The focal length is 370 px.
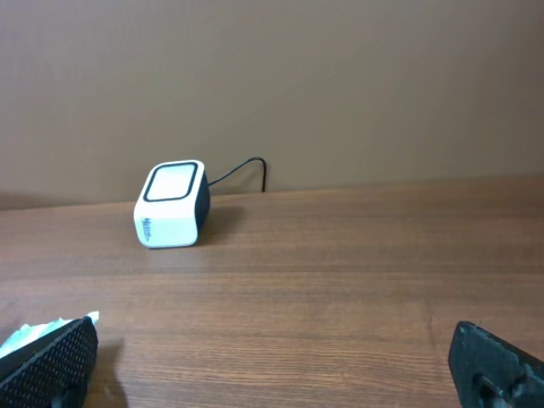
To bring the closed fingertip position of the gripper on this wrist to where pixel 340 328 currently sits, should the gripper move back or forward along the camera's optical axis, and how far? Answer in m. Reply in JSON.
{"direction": "forward", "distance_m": 0.244}

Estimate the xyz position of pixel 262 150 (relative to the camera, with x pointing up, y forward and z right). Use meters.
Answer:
(0.090, 0.616, -0.016)

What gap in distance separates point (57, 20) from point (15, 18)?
73mm

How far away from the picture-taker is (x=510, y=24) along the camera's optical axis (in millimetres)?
481

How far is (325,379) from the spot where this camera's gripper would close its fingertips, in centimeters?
22.8

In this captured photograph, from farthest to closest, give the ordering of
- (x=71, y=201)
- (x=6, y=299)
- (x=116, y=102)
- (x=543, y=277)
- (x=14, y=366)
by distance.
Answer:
1. (x=71, y=201)
2. (x=116, y=102)
3. (x=6, y=299)
4. (x=543, y=277)
5. (x=14, y=366)

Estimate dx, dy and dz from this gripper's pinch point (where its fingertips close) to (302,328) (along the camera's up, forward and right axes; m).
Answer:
(-0.082, 0.250, 0.028)

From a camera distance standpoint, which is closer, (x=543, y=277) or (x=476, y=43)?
(x=543, y=277)

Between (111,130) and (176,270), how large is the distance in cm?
32.1

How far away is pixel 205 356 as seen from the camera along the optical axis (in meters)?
0.330

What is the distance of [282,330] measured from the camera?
0.347m

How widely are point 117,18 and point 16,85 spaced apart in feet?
0.766

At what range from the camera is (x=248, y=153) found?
0.622 meters

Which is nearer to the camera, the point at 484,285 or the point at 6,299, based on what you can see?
the point at 484,285

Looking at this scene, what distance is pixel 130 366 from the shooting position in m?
0.332

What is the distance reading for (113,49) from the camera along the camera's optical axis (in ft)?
1.896

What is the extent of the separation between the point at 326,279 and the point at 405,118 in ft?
0.980

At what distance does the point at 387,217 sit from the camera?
1.667 ft

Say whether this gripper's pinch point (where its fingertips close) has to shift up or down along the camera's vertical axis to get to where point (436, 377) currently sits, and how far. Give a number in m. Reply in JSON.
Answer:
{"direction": "down", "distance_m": 0.099}

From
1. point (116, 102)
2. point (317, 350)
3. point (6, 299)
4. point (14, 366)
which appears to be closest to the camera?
point (14, 366)

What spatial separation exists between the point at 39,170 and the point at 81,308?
412 mm

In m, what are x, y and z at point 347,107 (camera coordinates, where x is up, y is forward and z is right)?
(0.149, 0.564, 0.116)

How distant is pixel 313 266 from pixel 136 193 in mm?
412

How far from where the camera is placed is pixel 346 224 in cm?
50.4

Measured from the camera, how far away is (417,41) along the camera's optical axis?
1.665ft

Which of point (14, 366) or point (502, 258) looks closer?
point (14, 366)

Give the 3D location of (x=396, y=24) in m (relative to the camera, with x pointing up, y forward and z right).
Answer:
(0.247, 0.502, 0.171)
